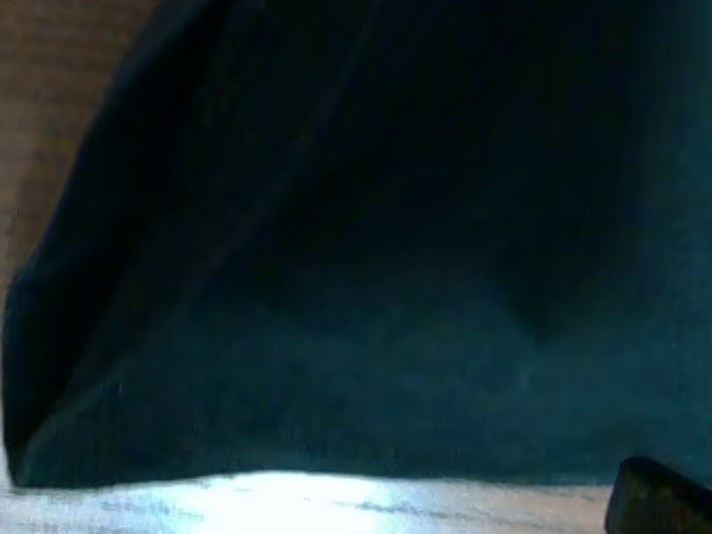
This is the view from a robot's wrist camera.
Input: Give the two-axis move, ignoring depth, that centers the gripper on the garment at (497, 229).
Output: Right: 1.6 in, up: 0.9 in.
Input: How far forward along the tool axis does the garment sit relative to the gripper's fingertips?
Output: 1.6 in.
